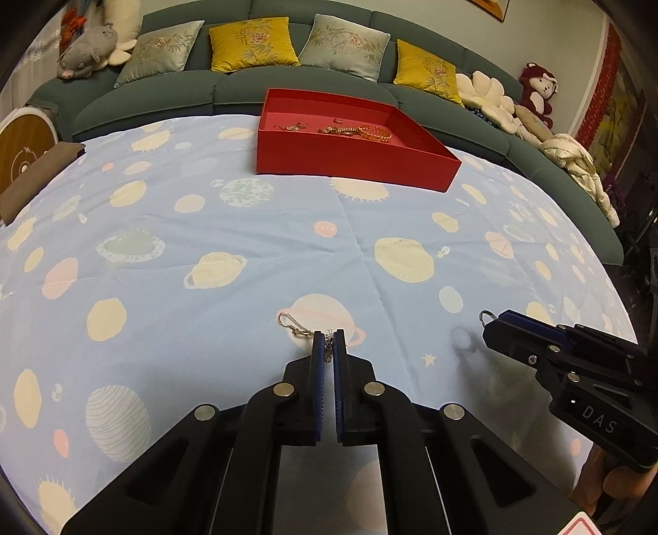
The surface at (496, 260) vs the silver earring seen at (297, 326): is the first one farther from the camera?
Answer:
yes
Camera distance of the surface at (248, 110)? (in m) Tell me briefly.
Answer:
It's 0.722 meters away.
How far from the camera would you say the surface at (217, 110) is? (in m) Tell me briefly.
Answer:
0.702 meters from the camera.
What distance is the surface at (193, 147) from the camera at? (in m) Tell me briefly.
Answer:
Close to 0.266 meters.
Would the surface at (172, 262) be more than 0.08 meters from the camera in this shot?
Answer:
yes
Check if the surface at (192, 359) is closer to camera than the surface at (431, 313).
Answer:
yes
